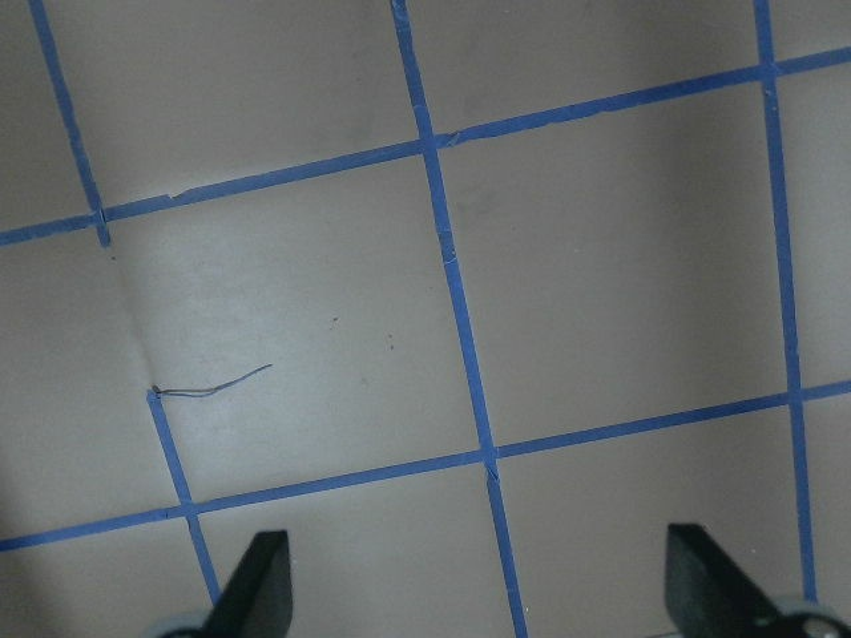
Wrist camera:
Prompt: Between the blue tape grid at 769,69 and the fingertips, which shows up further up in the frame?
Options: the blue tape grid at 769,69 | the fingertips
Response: the blue tape grid at 769,69

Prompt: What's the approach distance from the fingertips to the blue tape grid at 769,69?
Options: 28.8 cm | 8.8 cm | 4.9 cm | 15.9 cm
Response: 28.8 cm

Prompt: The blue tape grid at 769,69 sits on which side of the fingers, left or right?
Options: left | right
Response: right

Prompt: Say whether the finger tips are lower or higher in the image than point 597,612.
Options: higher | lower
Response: higher

